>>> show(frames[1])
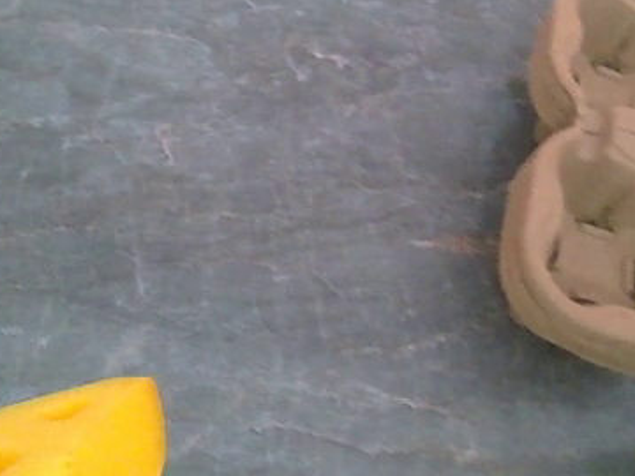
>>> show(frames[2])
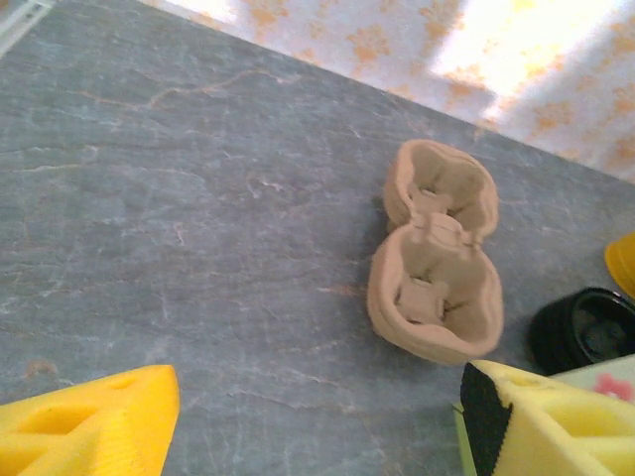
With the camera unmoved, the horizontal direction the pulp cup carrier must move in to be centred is left.
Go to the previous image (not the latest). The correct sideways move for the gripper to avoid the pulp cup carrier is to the left.
